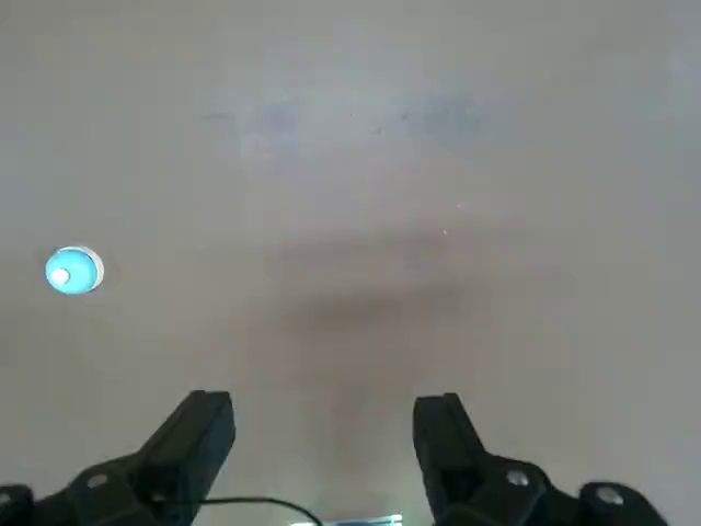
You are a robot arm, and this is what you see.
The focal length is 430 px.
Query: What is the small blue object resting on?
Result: It is resting on a smooth, greyish surface.
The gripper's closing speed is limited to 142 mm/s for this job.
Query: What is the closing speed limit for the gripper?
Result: The gripper's closing speed limit is 142 mm/s.
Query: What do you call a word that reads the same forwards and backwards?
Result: A palindrome
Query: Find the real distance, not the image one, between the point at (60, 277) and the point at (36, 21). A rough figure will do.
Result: Approx. 12 inches
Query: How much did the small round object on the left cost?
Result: The photo can't show that.
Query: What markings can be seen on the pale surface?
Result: Faint smudges and small specks
